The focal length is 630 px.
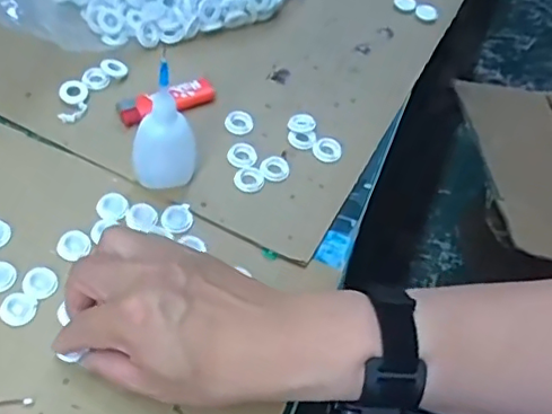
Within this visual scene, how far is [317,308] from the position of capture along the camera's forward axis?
354 millimetres

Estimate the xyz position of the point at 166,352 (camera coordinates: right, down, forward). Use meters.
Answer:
(-0.058, 0.078, 0.326)

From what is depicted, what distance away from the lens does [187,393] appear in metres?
0.337

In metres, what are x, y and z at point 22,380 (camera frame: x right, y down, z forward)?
(-0.161, 0.110, 0.378)

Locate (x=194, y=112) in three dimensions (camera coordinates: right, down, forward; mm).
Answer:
(-68, -78, 525)

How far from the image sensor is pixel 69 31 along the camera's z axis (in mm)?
542

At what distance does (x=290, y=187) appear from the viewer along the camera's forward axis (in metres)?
0.496

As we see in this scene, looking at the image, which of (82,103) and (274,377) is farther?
(82,103)

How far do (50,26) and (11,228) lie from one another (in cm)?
17.3

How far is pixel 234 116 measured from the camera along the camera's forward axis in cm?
52.6

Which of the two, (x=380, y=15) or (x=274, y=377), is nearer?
(x=274, y=377)

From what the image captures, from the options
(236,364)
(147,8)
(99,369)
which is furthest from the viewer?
(147,8)

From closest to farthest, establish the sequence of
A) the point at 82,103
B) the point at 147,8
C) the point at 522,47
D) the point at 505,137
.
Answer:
the point at 82,103
the point at 147,8
the point at 505,137
the point at 522,47

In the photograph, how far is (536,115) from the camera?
101.1 centimetres

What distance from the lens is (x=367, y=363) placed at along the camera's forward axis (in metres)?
0.341

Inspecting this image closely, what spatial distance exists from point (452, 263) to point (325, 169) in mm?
930

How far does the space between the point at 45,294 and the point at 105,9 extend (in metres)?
0.278

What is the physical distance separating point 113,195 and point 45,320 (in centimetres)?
10.9

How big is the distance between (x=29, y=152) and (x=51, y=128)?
2.9 cm

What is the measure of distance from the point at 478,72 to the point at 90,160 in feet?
4.716

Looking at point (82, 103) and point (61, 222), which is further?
point (82, 103)

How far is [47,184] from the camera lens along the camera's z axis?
0.471m

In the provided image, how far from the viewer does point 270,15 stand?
603 millimetres
